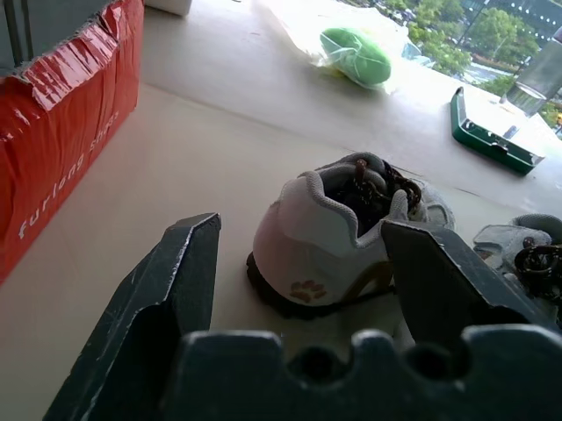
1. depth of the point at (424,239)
Depth: 3.2 in.
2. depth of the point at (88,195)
Depth: 7.3 in.
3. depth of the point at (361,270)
Depth: 6.0 in.
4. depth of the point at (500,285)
Depth: 2.6 in.
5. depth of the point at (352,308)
Depth: 7.6 in.
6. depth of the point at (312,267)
Depth: 5.9 in.
